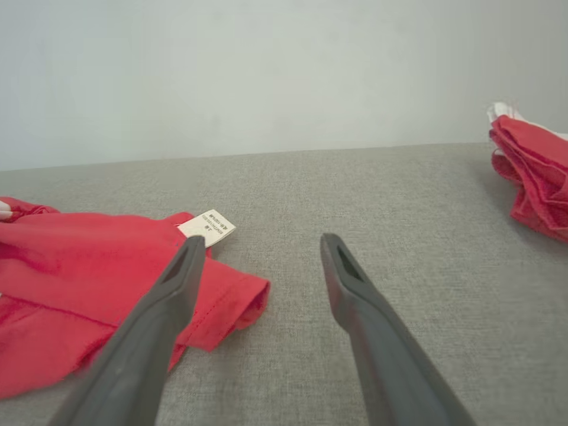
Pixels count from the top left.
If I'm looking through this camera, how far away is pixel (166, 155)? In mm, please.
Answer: Around 557 millimeters.
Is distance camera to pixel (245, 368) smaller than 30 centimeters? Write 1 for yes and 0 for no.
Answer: 1
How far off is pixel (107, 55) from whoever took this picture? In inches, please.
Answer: Around 18.5 inches.
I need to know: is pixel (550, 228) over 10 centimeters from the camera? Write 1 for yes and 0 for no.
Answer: 1
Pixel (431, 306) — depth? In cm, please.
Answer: Around 16.9 centimeters.
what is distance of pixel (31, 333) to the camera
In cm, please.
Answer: Around 13.8 centimeters.
